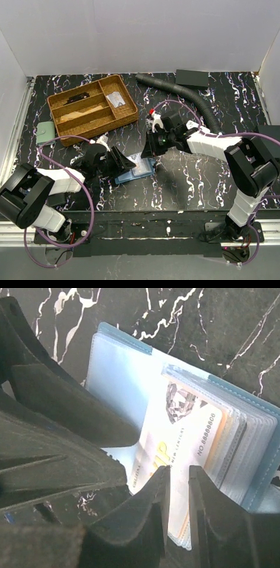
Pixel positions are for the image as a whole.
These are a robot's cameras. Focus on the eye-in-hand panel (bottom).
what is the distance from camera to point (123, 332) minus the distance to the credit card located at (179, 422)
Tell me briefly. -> Point (123, 332) is farther by 0.055 metres.
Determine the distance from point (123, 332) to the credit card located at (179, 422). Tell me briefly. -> The distance is about 0.090 metres.
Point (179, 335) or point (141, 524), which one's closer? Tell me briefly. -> That's point (141, 524).
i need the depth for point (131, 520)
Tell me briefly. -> Looks like 0.080 metres.
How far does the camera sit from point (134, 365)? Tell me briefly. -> Roughly 0.201 metres from the viewpoint.
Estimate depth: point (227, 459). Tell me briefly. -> 0.149 metres or so.
